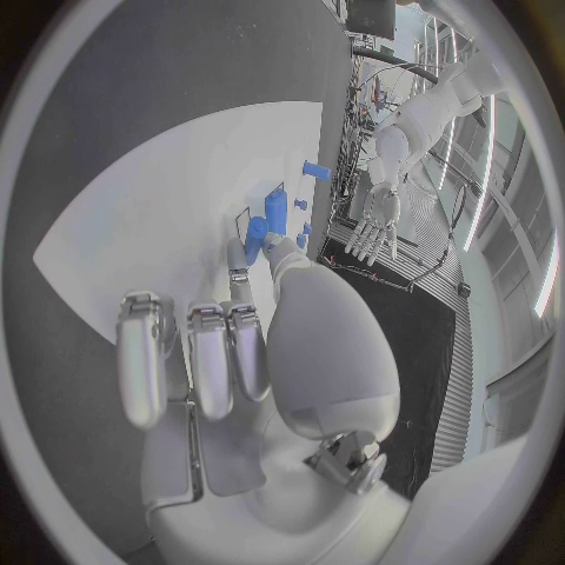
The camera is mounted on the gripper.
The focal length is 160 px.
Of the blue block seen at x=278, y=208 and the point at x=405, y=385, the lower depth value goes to the blue block seen at x=278, y=208.
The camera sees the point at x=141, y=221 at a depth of 69 millimeters.
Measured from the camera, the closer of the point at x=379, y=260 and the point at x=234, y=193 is the point at x=234, y=193.
